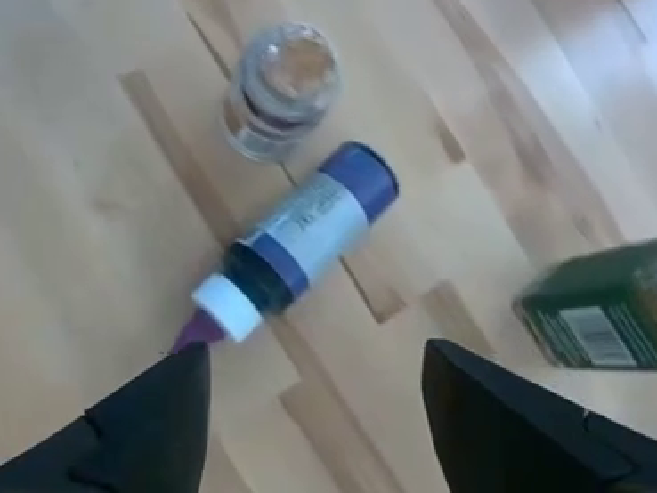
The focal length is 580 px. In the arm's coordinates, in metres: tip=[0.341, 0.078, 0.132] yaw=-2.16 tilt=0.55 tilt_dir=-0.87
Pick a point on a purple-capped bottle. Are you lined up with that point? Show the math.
Purple-capped bottle: at (296, 250)
Spot straight below the gripper: (243, 371)
Offset right in the image ≈ 0.017 m
Offset up in the image ≈ 0.047 m
Image right, in the arm's axes = (cos(yaw), sin(yaw)) = (cos(-2.16), sin(-2.16)) = (-0.556, -0.831)
Image up, in the arm's axes = (-sin(yaw), cos(yaw)) = (0.831, -0.556)
Move = offset right × image right + offset up × image up = 0.017 × (-0.556, -0.831) + 0.047 × (0.831, -0.556) = (0.030, -0.040) m
New position = tip + move = (0.341, 0.078) + (0.030, -0.040) = (0.371, 0.038) m
Length of the move = √(0.030² + (-0.040)²) = 0.050 m
Lined up (within 0.02 m)? 0.050 ≥ 0.02, so no
